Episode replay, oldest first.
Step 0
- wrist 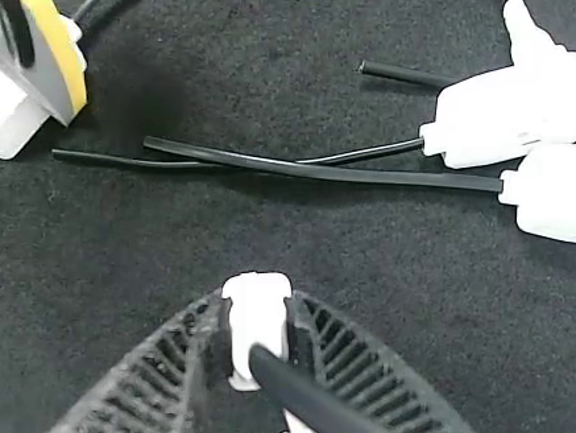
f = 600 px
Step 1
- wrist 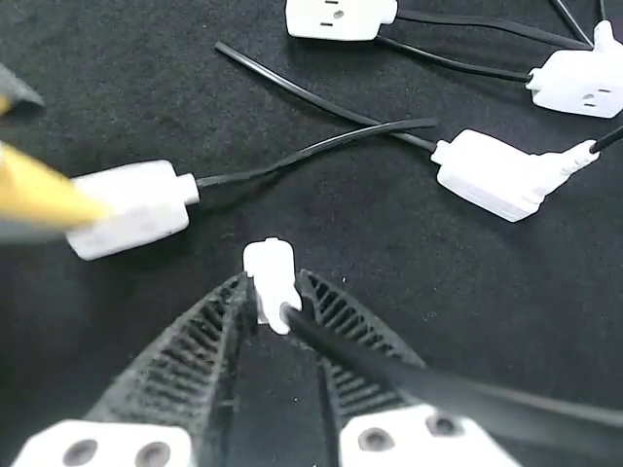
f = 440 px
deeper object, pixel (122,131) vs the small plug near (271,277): pixel (122,131)
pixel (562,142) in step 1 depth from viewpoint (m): 0.251
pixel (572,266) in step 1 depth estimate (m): 0.231
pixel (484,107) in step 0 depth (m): 0.197
